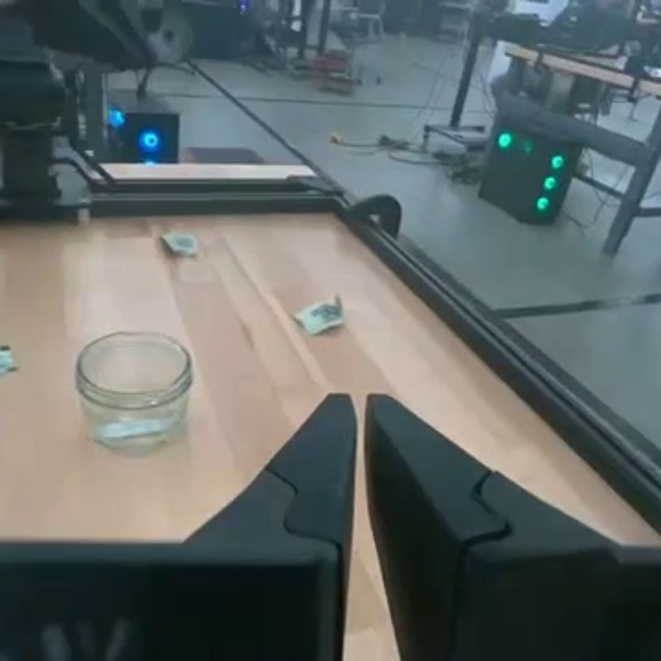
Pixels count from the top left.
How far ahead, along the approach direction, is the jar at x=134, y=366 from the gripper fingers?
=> about 25.8 centimetres
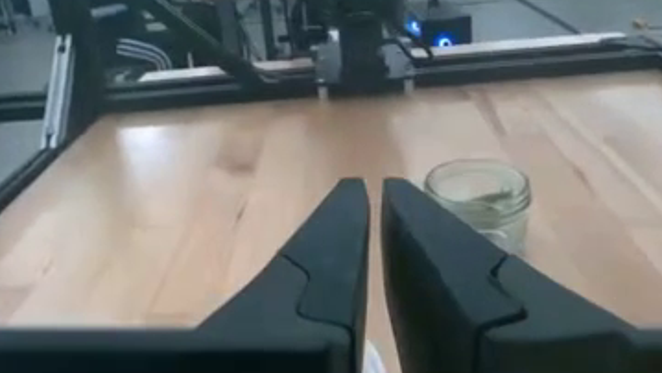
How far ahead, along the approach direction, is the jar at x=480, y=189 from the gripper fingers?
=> about 28.1 centimetres
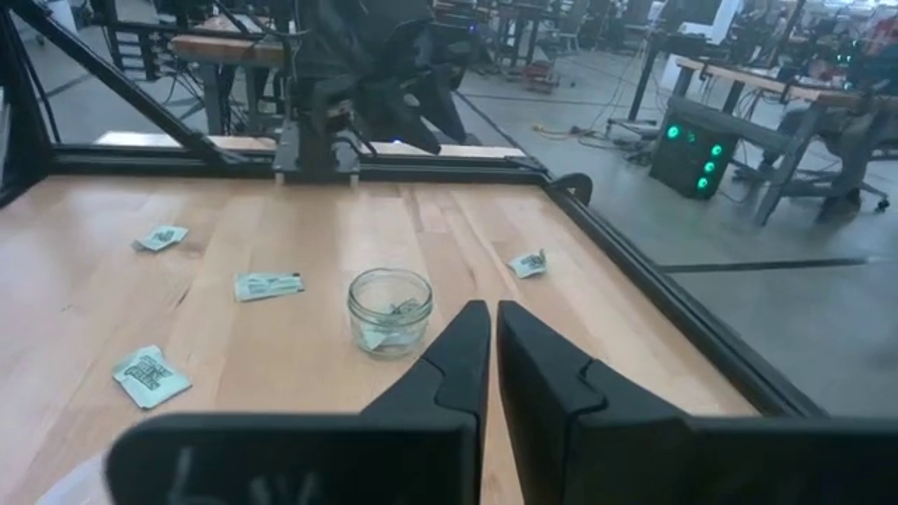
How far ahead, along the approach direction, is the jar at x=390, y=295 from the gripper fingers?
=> about 26.5 centimetres
